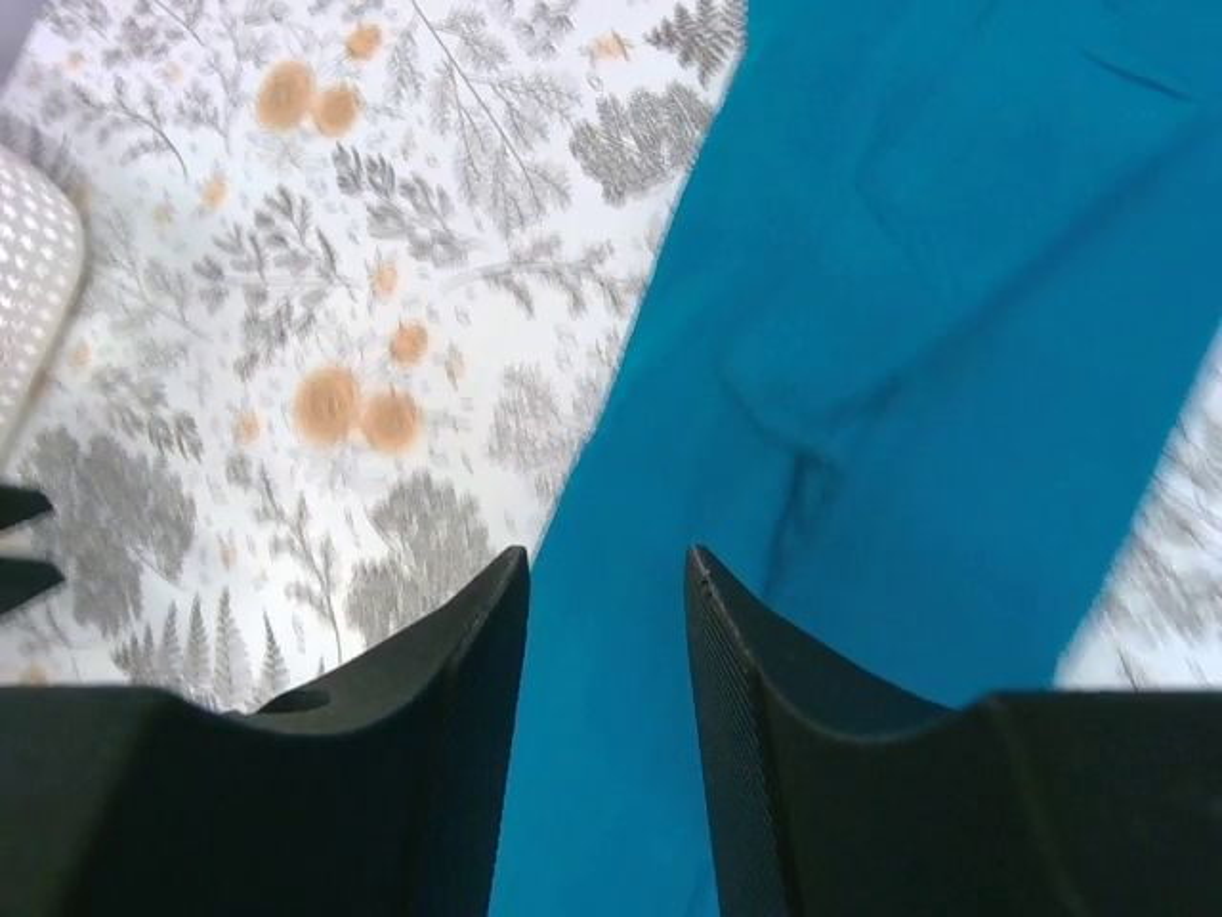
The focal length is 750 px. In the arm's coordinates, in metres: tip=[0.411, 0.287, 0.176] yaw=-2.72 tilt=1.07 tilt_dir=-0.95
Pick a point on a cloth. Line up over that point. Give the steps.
Cloth: pixel (927, 323)
Spot straight below the gripper: (742, 574)
Error right in the image ≈ 0.071 m
Error up in the image ≈ 0.091 m
Image right, in the arm's axes = (cos(yaw), sin(yaw)) = (cos(-2.72), sin(-2.72)) = (-0.912, -0.409)
Image up, in the arm's axes = (-sin(yaw), cos(yaw)) = (0.409, -0.912)
Move = error right × image right + error up × image up = 0.071 × (-0.912, -0.409) + 0.091 × (0.409, -0.912) = (-0.028, -0.112) m
Goal = tip + move = (0.411, 0.287) + (-0.028, -0.112) = (0.383, 0.175) m
Distance to move = √((-0.028)² + (-0.112)²) = 0.115 m
Already lined up (within 0.02 m)? 0.115 ≥ 0.02, so no
